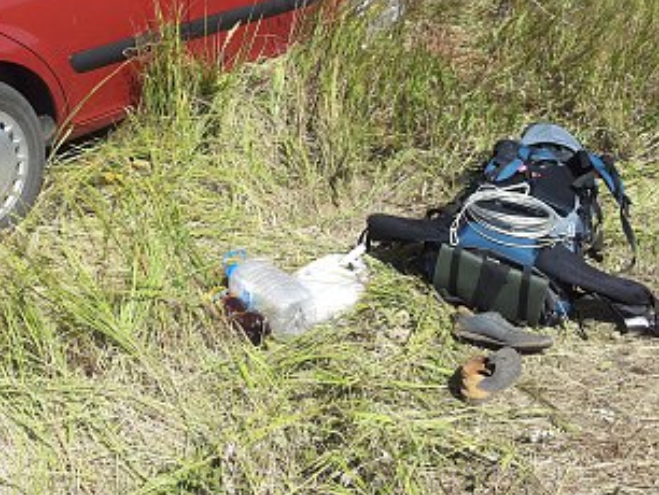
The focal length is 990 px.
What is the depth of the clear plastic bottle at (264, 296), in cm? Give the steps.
Edges: (230, 257), (307, 329)
True span ≈ 36.2 cm
Span in pixels = √((307 − 230)² + (329 − 257)²) = 105 px
Depth = focal length × true span ÷ span in pixels = 990 × 36.2 ÷ 105 = 341.3 cm
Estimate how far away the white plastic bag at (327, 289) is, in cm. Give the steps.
Edges: (295, 276), (365, 248)
True span ≈ 27.3 cm
Span in pixels = √((365 − 295)² + (276 − 248)²) = 75 px
Depth = focal length × true span ÷ span in pixels = 990 × 27.3 ÷ 75 = 360.4 cm
